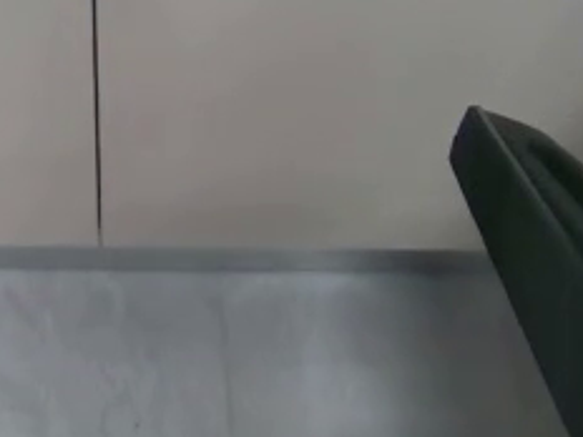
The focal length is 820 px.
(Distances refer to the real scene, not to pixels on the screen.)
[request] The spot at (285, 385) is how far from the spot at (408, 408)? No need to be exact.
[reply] About 12 centimetres apart.
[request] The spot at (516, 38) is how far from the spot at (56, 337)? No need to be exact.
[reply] About 53 centimetres apart.
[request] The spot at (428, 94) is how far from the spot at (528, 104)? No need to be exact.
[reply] About 8 centimetres apart.
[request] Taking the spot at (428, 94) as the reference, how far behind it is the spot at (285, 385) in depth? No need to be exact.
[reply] 20 centimetres more distance.
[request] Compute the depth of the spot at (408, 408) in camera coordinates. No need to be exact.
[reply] Estimated at 88 centimetres.
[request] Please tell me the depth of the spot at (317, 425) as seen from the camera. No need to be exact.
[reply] Around 85 centimetres.
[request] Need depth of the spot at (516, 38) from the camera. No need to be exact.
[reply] Maybe 64 centimetres.
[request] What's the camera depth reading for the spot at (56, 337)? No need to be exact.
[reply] Roughly 86 centimetres.
